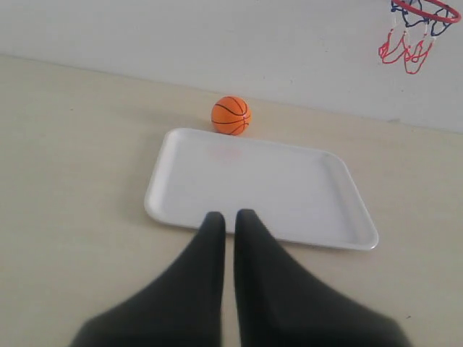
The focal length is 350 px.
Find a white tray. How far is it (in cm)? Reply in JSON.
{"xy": [301, 191], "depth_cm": 45.9}
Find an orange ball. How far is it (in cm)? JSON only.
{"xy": [230, 117], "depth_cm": 51.3}
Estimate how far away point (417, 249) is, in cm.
40.6
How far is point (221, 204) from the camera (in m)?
0.409
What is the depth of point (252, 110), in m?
0.641
